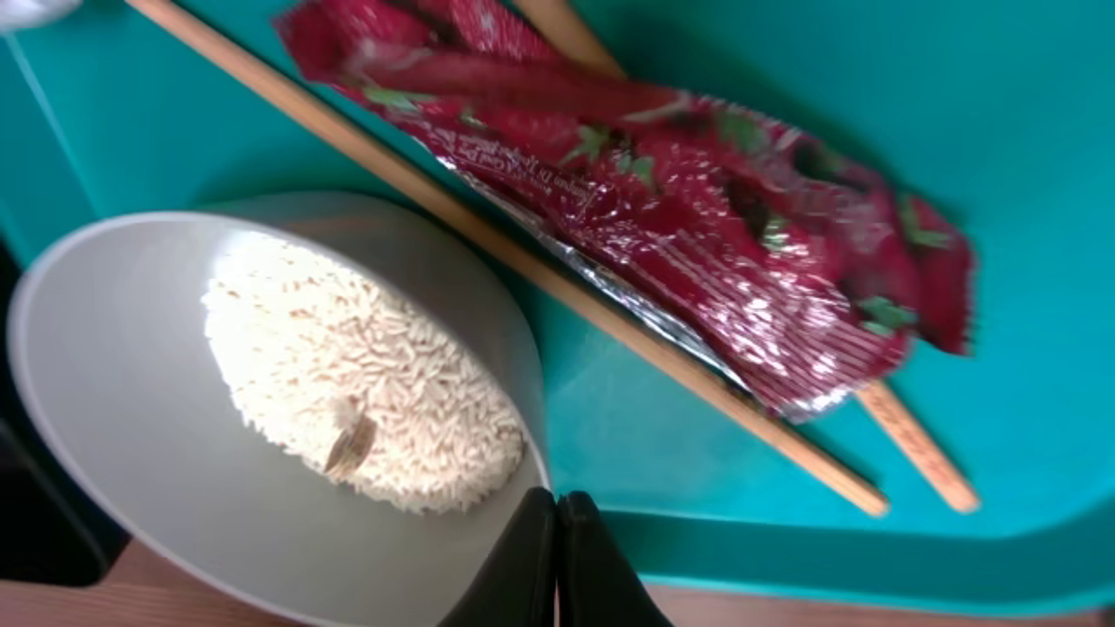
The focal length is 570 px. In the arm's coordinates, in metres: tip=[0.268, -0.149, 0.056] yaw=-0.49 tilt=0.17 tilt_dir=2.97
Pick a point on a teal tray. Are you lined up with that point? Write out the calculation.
Teal tray: at (950, 87)
Spot straight below the gripper: (594, 333)
Gap right in the image ~ 0.064 m
Gap up in the image ~ 0.063 m
Image right, in the arm's axes = (cos(yaw), sin(yaw)) = (cos(-0.49), sin(-0.49)) = (0.882, -0.471)
Image up, in the arm's axes = (-sin(yaw), cos(yaw)) = (0.471, 0.882)
Move = gap right * image right + gap up * image up = 0.064 * (0.882, -0.471) + 0.063 * (0.471, 0.882) = (0.086, 0.025) m
New position = tip + move = (0.268, -0.149) + (0.086, 0.025) = (0.354, -0.124) m
Length of the move = sqrt(0.086**2 + 0.025**2) = 0.090 m
Lined up (within 0.02 m)? 0.090 >= 0.02, so no
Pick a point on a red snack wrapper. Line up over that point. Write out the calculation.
Red snack wrapper: at (753, 242)
Spot straight below the gripper: (594, 333)
Gap right in the image ~ 0.029 m
Gap up in the image ~ 0.038 m
Image right, in the arm's axes = (cos(yaw), sin(yaw)) = (cos(-0.49), sin(-0.49)) = (0.882, -0.471)
Image up, in the arm's axes = (-sin(yaw), cos(yaw)) = (0.471, 0.882)
Move = gap right * image right + gap up * image up = 0.029 * (0.882, -0.471) + 0.038 * (0.471, 0.882) = (0.043, 0.020) m
New position = tip + move = (0.268, -0.149) + (0.043, 0.020) = (0.311, -0.129) m
Length of the move = sqrt(0.043**2 + 0.020**2) = 0.047 m
Lined up before moving (within 0.02 m)? 0.047 >= 0.02, so no
